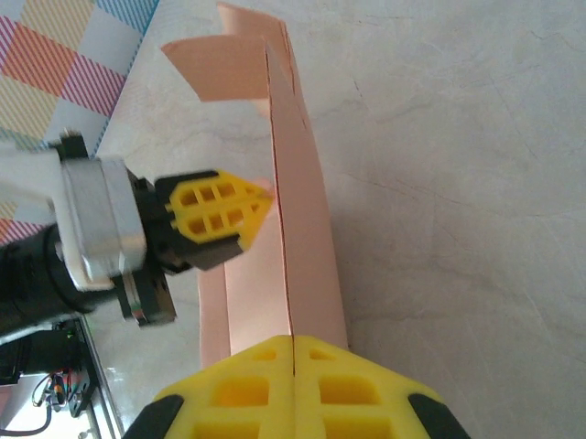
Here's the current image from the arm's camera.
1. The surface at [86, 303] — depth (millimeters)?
208 mm
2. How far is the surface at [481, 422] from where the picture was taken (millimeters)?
188 mm
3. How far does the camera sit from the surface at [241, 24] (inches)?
6.8 in
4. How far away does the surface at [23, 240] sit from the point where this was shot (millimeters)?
213 mm
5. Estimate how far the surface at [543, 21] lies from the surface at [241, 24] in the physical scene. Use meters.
0.177 m
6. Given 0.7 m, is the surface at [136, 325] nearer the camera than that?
yes
